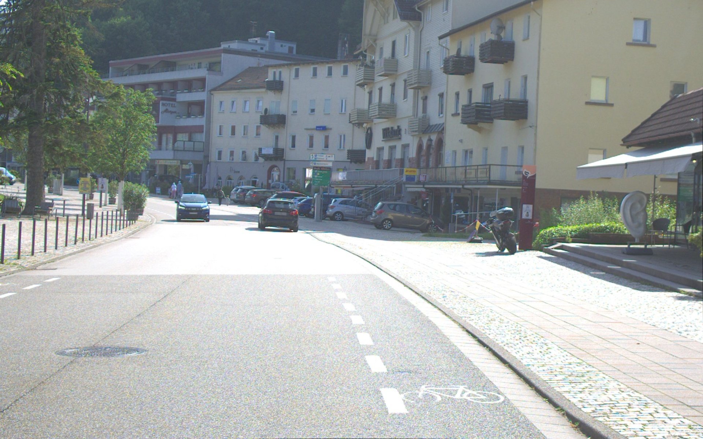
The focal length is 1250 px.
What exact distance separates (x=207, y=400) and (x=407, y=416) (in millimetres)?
1585

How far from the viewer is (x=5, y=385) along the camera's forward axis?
10.1 meters

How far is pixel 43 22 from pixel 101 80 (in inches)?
149

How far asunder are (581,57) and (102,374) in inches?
2222

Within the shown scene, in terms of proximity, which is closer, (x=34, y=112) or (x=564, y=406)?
(x=564, y=406)

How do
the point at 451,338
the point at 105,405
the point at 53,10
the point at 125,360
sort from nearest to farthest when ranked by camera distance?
the point at 105,405, the point at 125,360, the point at 451,338, the point at 53,10

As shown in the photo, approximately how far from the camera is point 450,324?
15074 millimetres

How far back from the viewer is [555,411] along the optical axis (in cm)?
925

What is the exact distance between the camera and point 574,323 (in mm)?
15827

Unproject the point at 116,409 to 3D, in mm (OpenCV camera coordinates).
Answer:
(-1665, 1384, 8978)

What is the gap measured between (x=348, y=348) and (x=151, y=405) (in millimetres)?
3715

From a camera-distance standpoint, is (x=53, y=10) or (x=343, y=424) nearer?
(x=343, y=424)

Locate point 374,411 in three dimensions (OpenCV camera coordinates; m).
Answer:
(0.18, 1.41, 9.02)

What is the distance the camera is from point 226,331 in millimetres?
14211

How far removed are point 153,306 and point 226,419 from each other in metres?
8.93

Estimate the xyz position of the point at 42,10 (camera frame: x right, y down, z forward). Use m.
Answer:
(-15.12, -10.02, 61.87)

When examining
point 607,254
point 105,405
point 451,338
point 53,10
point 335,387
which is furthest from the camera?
point 53,10

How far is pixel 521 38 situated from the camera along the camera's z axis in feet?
228

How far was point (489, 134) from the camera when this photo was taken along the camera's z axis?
2919 inches

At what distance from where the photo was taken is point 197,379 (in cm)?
1048

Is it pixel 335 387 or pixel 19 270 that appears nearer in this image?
pixel 335 387

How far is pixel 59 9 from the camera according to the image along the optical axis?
54030mm

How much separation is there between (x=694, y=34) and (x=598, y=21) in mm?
5382
